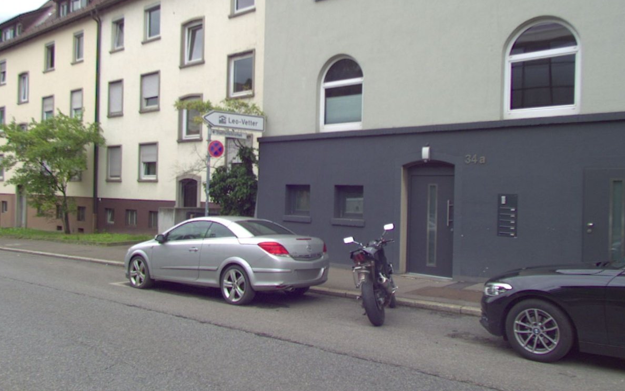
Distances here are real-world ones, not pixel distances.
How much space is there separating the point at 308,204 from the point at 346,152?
6.52ft

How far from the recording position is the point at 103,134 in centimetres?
2419

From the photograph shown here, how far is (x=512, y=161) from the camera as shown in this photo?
31.9ft

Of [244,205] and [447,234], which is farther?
[244,205]

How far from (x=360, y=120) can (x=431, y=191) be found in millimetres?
2413

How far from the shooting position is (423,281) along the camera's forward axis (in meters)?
10.7

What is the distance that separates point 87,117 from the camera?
25155mm

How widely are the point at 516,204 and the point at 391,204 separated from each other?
99.5 inches

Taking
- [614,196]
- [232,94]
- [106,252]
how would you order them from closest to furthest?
[614,196], [106,252], [232,94]

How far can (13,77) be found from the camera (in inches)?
1211

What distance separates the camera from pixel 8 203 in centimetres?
3088

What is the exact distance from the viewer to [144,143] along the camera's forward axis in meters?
22.1

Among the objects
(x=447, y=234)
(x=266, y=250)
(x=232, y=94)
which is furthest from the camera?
(x=232, y=94)

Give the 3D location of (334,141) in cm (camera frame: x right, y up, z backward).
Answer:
(51, 121, -1218)

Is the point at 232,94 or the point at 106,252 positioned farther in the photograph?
the point at 232,94

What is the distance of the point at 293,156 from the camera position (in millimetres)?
12926

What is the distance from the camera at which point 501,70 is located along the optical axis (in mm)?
9915

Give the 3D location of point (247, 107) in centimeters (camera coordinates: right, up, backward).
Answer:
(-231, 298, -1830)

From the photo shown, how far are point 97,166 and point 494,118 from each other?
19803 millimetres

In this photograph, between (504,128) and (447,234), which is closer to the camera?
(504,128)

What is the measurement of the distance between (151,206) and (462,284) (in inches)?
599

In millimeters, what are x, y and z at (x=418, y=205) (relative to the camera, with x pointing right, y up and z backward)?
(2221, -212, -11219)

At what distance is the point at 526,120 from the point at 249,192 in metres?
7.22
